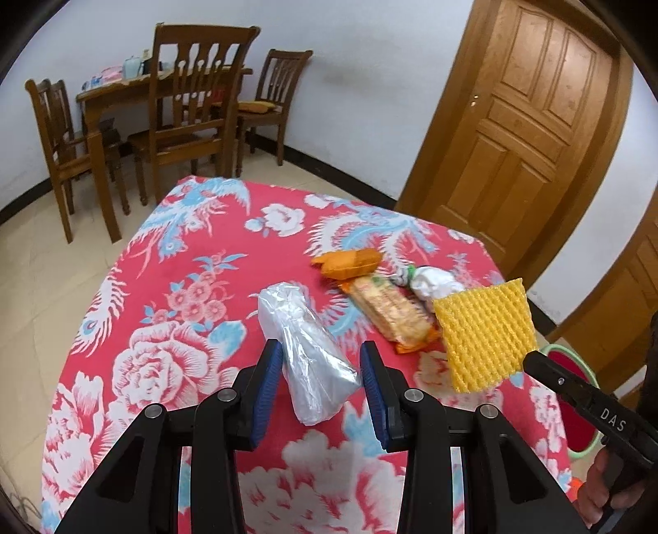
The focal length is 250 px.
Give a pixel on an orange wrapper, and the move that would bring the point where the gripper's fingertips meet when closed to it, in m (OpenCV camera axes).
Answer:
(347, 263), offset (0.022, -0.051, 0.100)

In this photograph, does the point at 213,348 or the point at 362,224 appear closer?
the point at 213,348

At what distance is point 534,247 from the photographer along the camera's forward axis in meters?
1.155

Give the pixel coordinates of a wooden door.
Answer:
[522,102]

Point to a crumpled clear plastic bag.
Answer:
(303,348)

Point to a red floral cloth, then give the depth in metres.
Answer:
[172,329], 0.186 metres

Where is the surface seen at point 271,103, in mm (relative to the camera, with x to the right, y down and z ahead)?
(-375, -1276, 1476)

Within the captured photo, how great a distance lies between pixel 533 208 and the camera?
1092 mm

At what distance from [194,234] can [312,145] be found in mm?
1667

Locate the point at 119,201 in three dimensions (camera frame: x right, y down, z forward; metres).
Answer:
(-1.254, -0.492, 1.130)

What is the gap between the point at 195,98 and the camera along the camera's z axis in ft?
2.254

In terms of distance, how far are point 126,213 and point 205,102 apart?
2.554ft

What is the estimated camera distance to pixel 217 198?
32.9cm

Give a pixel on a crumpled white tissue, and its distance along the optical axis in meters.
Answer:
[436, 280], 0.254 meters

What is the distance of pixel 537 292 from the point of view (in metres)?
1.111

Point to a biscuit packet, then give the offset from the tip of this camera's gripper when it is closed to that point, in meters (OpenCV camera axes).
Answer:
(391, 308), offset (0.064, -0.009, 0.103)

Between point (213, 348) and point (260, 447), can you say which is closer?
point (260, 447)

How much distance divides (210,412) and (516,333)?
209mm

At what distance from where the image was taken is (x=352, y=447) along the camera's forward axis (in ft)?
0.516

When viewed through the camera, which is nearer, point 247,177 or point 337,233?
point 337,233

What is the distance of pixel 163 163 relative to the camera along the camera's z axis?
0.787 meters

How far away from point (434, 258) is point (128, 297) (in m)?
0.392

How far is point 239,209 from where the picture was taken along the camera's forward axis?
32.1 cm
